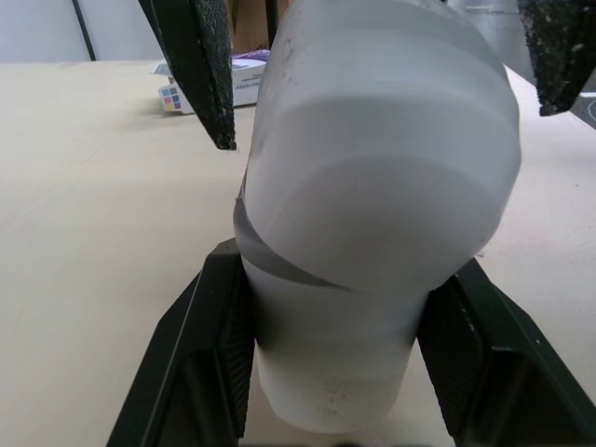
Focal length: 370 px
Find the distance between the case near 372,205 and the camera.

Depth: 5.3 cm.

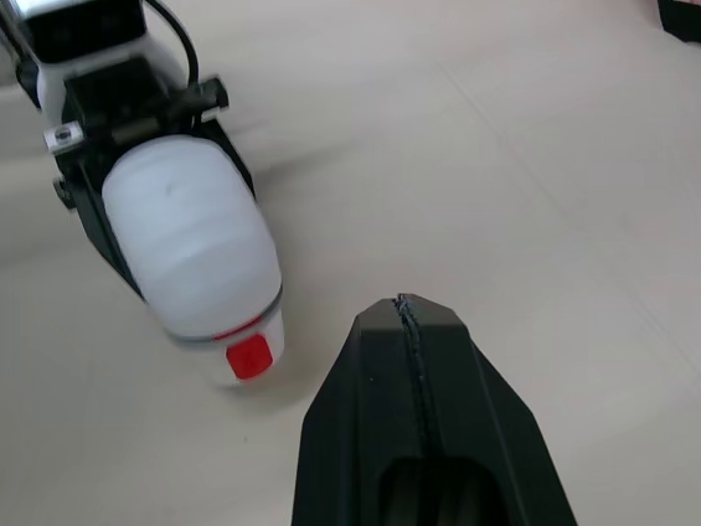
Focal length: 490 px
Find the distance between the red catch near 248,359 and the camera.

Depth: 17.3 cm.

